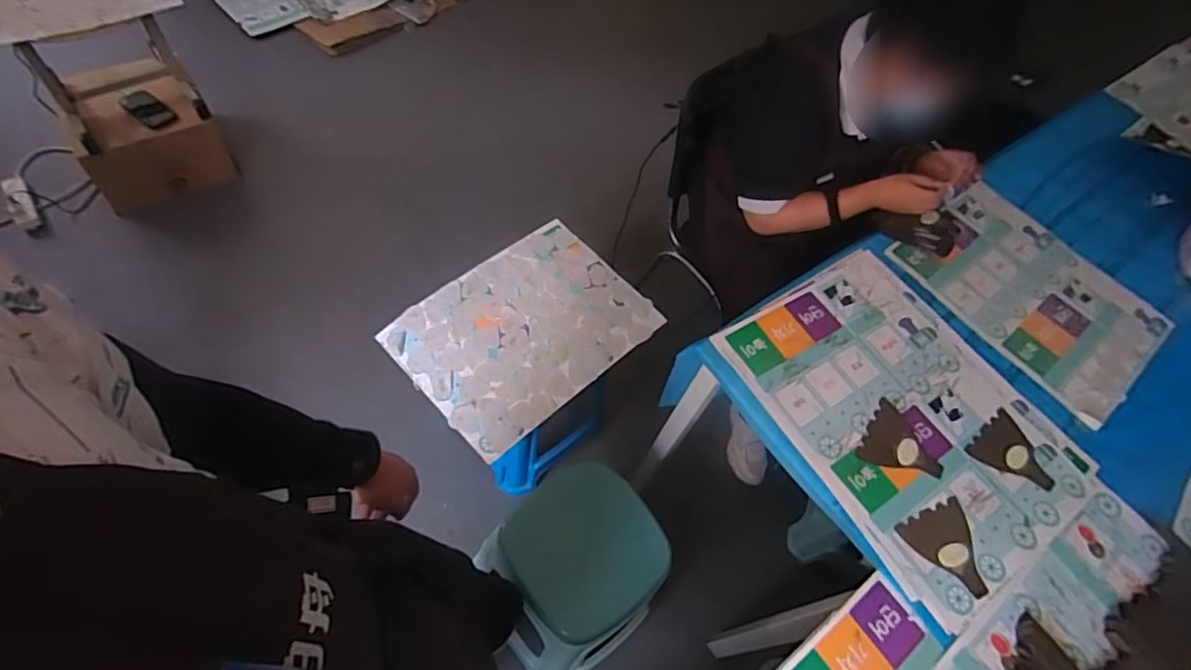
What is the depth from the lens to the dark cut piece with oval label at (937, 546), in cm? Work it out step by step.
Edge pixels: (936, 503), (982, 597)
Real size parallel to the image plane ≈ 15.0 cm
Apparent size = sqrt((982 - 936)^2 + (597 - 503)^2) = 105 px
Focal length ≈ 600 px
Distance from the camera = focal length * real size / apparent size = 600 * 15.0 / 105 = 85.7 cm
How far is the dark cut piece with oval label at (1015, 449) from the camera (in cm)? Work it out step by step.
Edge pixels: (981, 426), (1050, 490)
Real size parallel to the image plane ≈ 15.2 cm
Apparent size = sqrt((1050 - 981)^2 + (490 - 426)^2) = 94 px
Distance from the camera = focal length * real size / apparent size = 600 * 15.2 / 94 = 97.0 cm
